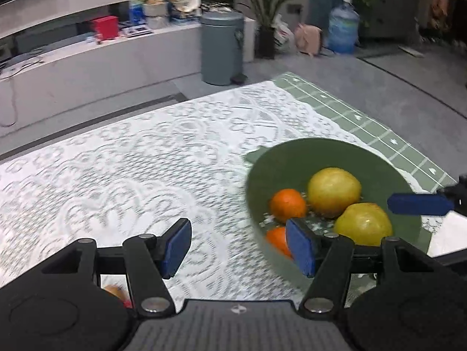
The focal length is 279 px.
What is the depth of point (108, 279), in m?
0.266
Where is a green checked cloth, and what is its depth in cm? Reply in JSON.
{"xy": [368, 125], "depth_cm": 53.4}
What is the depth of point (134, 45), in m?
1.367
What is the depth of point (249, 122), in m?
0.517
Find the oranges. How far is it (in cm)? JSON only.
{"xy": [287, 205], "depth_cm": 31.4}
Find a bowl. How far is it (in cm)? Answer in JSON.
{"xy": [285, 166], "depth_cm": 34.1}
